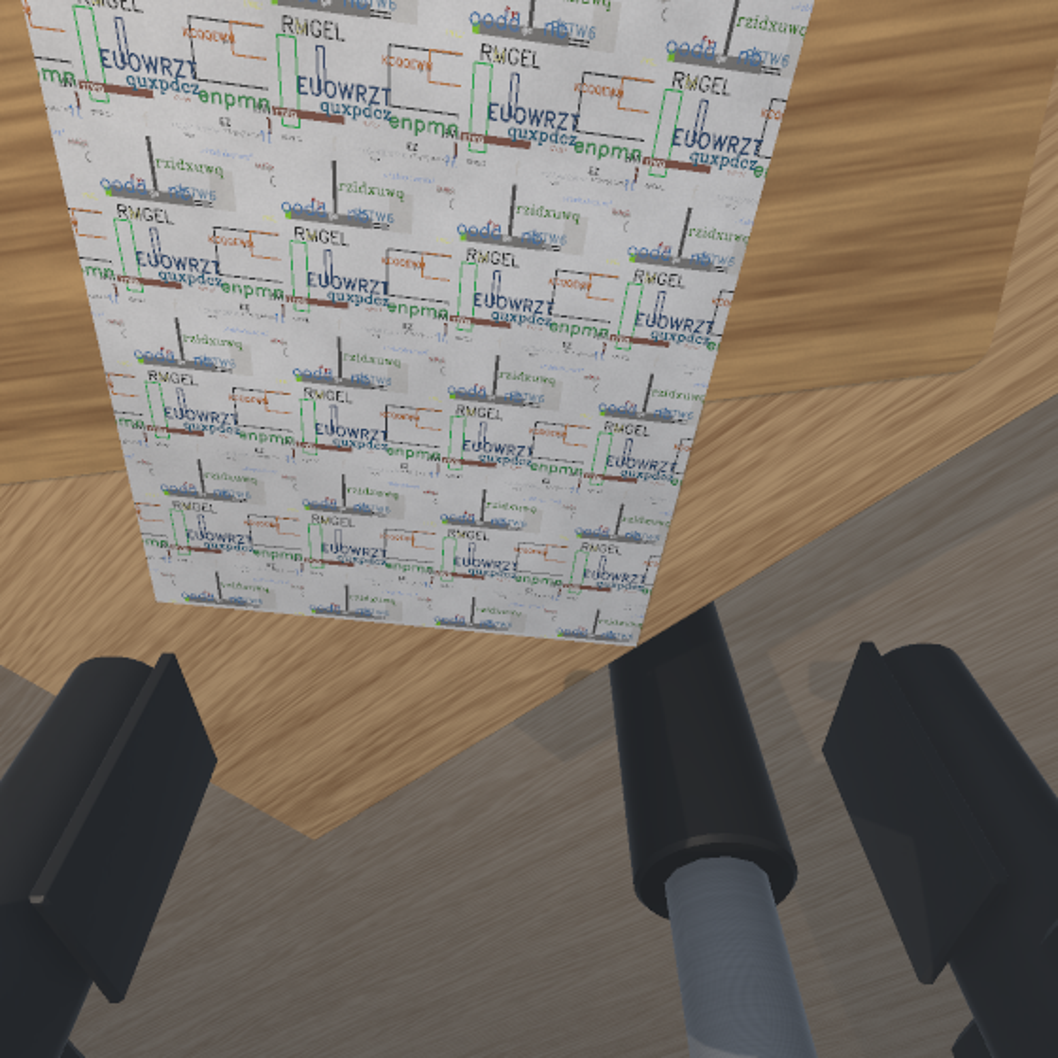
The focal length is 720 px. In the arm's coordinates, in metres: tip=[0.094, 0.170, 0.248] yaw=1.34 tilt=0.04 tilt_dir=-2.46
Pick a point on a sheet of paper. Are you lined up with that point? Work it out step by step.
Sheet of paper: at (412, 286)
Going straight down, the gripper lands at: (529, 317)
Gap right in the image ≈ -0.037 m
Gap up in the image ≈ 0.011 m
Image right, in the arm's axes = (cos(yaw), sin(yaw)) = (cos(1.34), sin(1.34)) = (0.229, 0.973)
Image up, in the arm's axes = (-sin(yaw), cos(yaw)) = (-0.973, 0.229)
Move = gap right · image right + gap up · image up = -0.037 · (0.229, 0.973) + 0.011 · (-0.973, 0.229) = (-0.019, -0.033) m
New position = tip + move = (0.094, 0.170) + (-0.019, -0.033) = (0.075, 0.137) m
Length of the move = √((-0.019)² + (-0.033)²) = 0.038 m
Lined up (within 0.02 m)? 0.038 ≥ 0.02, so no
